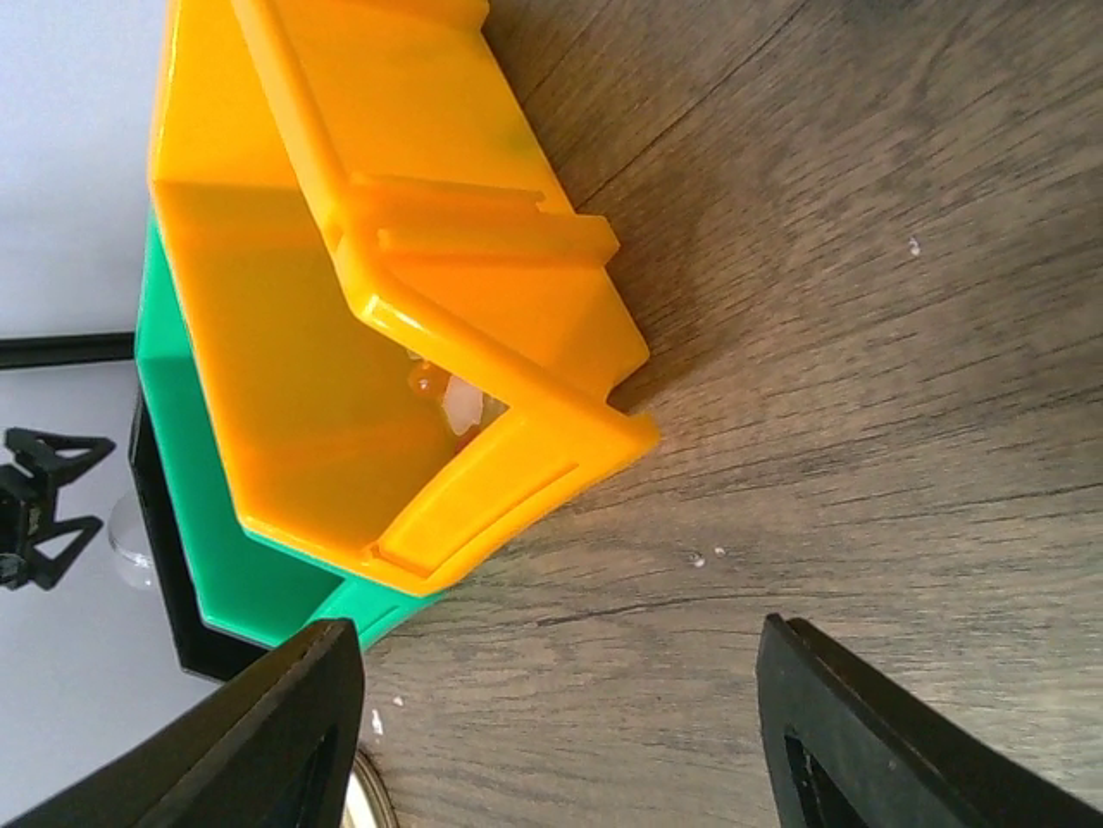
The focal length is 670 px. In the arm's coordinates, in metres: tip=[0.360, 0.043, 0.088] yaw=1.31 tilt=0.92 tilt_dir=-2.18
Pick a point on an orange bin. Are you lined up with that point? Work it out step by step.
Orange bin: pixel (362, 206)
Where the gripper would land if lowered vertically: (837, 540)
Error right in the image ~ -0.056 m
Error up in the image ~ 0.068 m
Image right, in the arm's axes = (cos(yaw), sin(yaw)) = (cos(1.31), sin(1.31)) = (0.258, 0.966)
Image up, in the arm's axes = (-sin(yaw), cos(yaw)) = (-0.966, 0.258)
Move = error right * image right + error up * image up = -0.056 * (0.258, 0.966) + 0.068 * (-0.966, 0.258) = (-0.080, -0.037) m
Goal = tip + move = (0.360, 0.043) + (-0.080, -0.037) = (0.280, 0.006) m
Distance to move = sqrt((-0.080)**2 + (-0.037)**2) = 0.088 m
Lined up (within 0.02 m)? 0.088 >= 0.02, so no
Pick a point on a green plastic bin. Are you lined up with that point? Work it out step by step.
Green plastic bin: pixel (259, 590)
Where the gripper would land if lowered vertically: (837, 540)
Error right in the image ~ -0.238 m
Error up in the image ~ -0.080 m
Image right, in the arm's axes = (cos(yaw), sin(yaw)) = (cos(1.31), sin(1.31)) = (0.258, 0.966)
Image up, in the arm's axes = (-sin(yaw), cos(yaw)) = (-0.966, 0.258)
Move = error right * image right + error up * image up = -0.238 * (0.258, 0.966) + (-0.080) * (-0.966, 0.258) = (0.016, -0.251) m
Goal = tip + move = (0.360, 0.043) + (0.016, -0.251) = (0.376, -0.208) m
Distance to move = sqrt(0.016**2 + (-0.251)**2) = 0.252 m
Lined up (within 0.02 m)? 0.252 >= 0.02, so no
